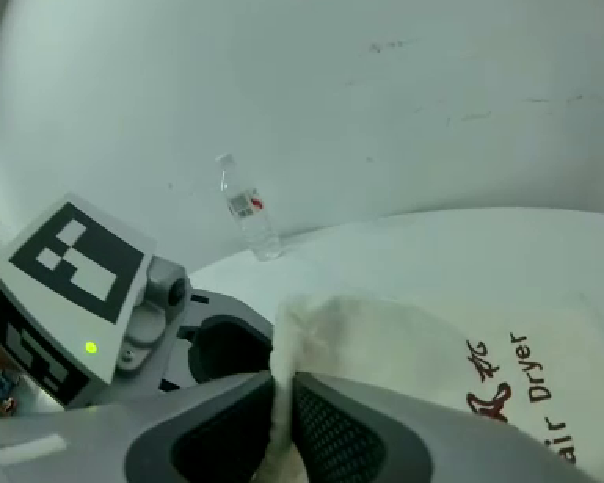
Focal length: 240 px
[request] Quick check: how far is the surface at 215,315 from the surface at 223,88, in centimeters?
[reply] About 46.9 cm
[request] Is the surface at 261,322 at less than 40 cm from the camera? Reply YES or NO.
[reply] YES
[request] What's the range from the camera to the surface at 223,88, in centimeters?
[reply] About 42.7 cm
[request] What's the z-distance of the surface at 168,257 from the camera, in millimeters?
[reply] About 728 mm
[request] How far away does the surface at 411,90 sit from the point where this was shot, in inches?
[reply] About 14.0 in
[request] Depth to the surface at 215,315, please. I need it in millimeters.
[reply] About 151 mm
